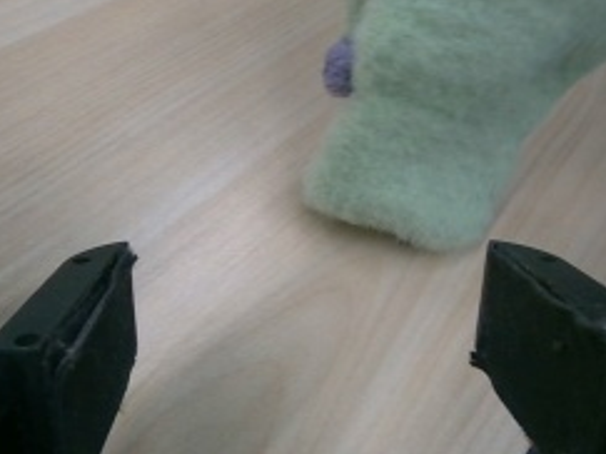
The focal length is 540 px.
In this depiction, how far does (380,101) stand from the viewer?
144 millimetres

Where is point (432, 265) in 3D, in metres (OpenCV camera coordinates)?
(0.039, 0.012, 0.166)

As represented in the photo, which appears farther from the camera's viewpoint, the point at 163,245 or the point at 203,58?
the point at 203,58

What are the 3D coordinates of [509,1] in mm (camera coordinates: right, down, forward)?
(47, -51, 127)

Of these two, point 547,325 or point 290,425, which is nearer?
point 547,325

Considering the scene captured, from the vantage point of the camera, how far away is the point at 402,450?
135 millimetres

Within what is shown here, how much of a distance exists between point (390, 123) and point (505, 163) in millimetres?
36

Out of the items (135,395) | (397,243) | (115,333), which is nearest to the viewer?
(115,333)

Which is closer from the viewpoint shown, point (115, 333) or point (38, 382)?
point (38, 382)

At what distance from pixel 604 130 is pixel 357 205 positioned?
0.13m

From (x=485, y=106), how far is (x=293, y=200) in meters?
0.06

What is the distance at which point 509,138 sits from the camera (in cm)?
15.1

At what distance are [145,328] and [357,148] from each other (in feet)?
0.24

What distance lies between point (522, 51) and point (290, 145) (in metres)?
0.07

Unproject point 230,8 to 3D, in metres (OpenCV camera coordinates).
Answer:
(-0.027, -0.081, 0.200)

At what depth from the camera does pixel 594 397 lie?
0.07 meters

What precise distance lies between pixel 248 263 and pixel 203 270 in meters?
0.01

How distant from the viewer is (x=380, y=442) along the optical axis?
13.4 cm

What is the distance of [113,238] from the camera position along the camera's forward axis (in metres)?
0.14

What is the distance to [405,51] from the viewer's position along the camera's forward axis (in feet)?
0.44

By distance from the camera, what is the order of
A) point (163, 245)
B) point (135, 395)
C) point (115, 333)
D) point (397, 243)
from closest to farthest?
point (115, 333) < point (135, 395) < point (163, 245) < point (397, 243)

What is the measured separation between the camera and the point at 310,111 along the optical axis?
0.606 ft

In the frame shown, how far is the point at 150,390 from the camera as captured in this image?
0.12m
